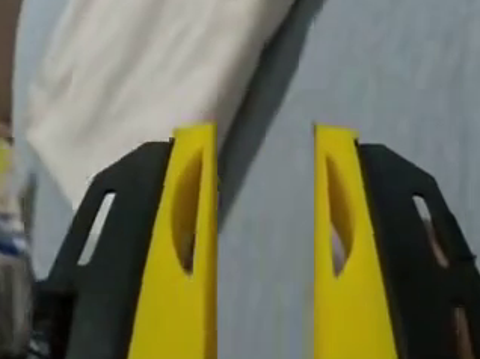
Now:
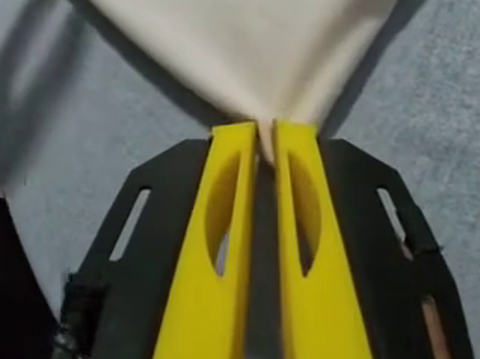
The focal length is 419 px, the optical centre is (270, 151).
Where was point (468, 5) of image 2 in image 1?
[268, 167]
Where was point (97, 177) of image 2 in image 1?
hidden
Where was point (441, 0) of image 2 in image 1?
[252, 168]
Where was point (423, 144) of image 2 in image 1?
[257, 282]
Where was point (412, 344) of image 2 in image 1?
on the gripper
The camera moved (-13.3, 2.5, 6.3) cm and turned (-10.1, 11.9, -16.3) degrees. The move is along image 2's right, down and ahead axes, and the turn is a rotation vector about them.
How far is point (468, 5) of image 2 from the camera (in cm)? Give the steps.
Same point in image 1: (268, 167)
Lens distortion: too large to triangulate
Estimated depth ≈ 16.7 cm
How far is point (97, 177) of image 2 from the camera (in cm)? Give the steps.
Same point in image 1: hidden, so can't triangulate
Estimated depth ≈ 23.5 cm
